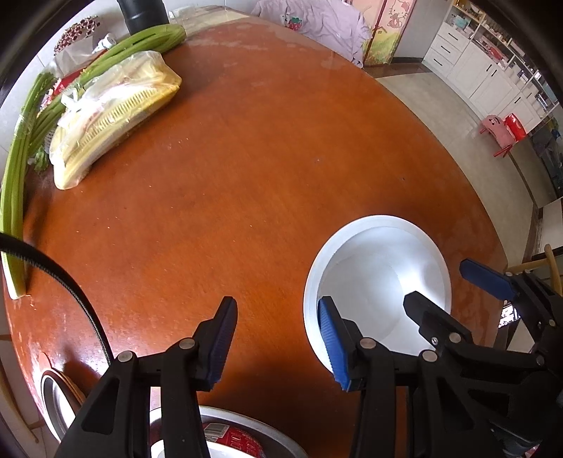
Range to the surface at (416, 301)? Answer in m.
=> The depth is 0.110 metres.
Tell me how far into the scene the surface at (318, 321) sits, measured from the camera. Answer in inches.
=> Its depth is about 4.4 inches.
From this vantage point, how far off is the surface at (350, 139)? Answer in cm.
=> Maybe 20.4 centimetres.
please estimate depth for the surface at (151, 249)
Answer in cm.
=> Close to 17.3 centimetres.
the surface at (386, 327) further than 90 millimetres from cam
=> yes
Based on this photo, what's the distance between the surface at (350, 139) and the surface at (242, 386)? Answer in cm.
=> approx 26.0 centimetres
